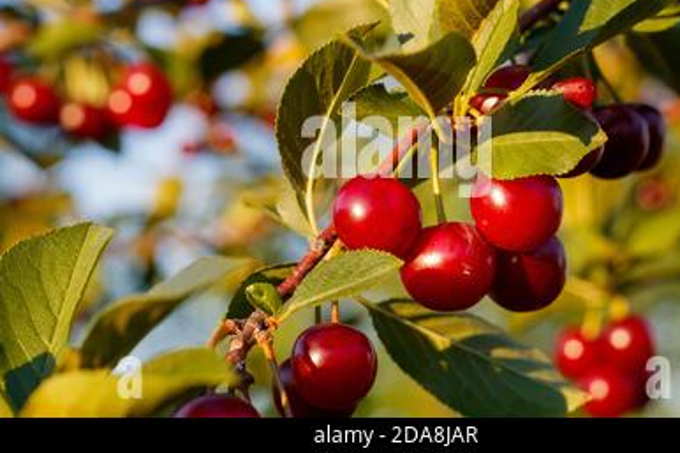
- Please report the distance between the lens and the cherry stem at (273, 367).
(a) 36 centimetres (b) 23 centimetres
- a
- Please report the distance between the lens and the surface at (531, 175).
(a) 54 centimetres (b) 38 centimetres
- b
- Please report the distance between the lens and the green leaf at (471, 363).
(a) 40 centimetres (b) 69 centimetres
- a
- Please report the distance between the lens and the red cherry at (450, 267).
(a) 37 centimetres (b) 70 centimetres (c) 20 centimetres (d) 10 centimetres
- a
